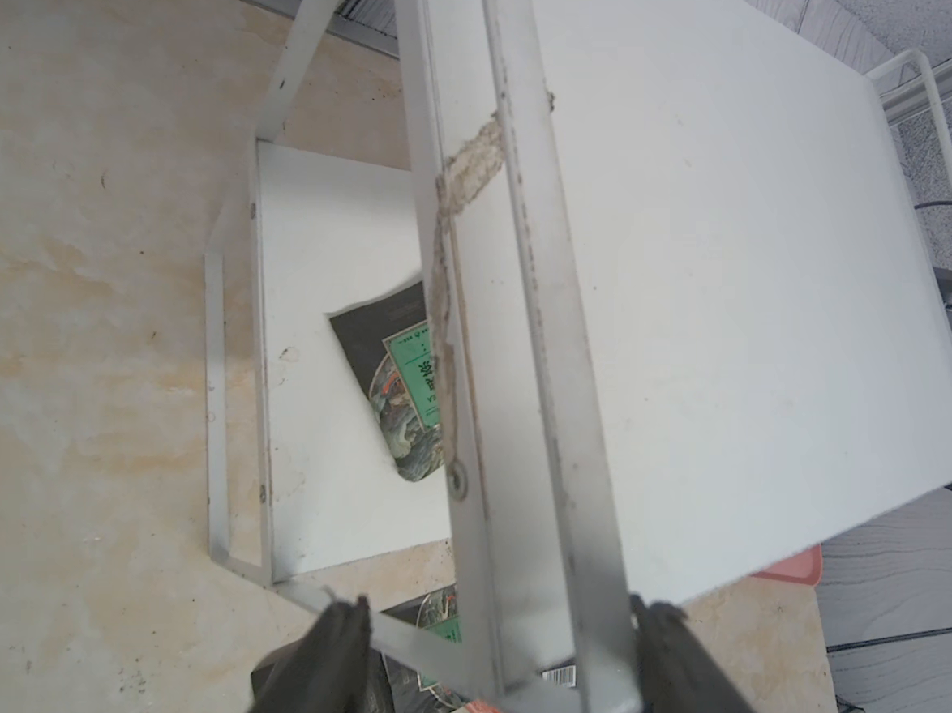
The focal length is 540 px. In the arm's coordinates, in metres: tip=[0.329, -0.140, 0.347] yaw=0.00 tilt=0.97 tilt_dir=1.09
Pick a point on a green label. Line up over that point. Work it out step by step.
Green label: at (405, 345)
Spot straight below the gripper: (465, 613)
Offset right in the image ≈ 0.059 m (measured in the arm's xy plane; from this camera angle, the point appears left of the landing spot)
Offset up in the image ≈ 0.095 m
Image right, in the arm's axes = (cos(yaw), sin(yaw)) = (cos(0.00), sin(0.00)) = (1.000, 0.000)
Image up, in the arm's axes = (-sin(yaw), cos(yaw)) = (0.000, 1.000)
Move = offset right * image right + offset up * image up = 0.059 * (1.000, 0.000) + 0.095 * (0.000, 1.000) = (0.059, 0.095) m
Target = tip + move = (0.329, -0.140) + (0.059, 0.095) = (0.388, -0.045) m
Length of the move = sqrt(0.059^2 + 0.095^2) = 0.112 m
Lined up before the move (within 0.02 m)? 0.112 >= 0.02, so no
